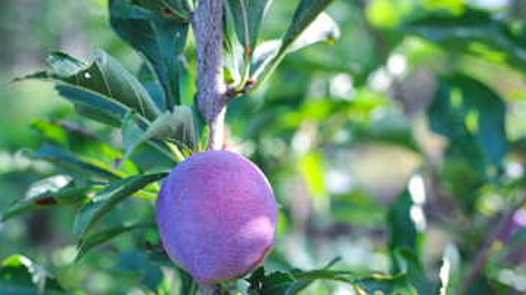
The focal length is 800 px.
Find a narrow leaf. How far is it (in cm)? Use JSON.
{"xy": [111, 201], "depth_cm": 28.9}
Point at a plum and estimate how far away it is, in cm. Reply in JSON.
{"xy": [217, 216], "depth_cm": 28.5}
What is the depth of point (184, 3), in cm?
33.2
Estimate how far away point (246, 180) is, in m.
0.29
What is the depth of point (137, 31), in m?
0.34
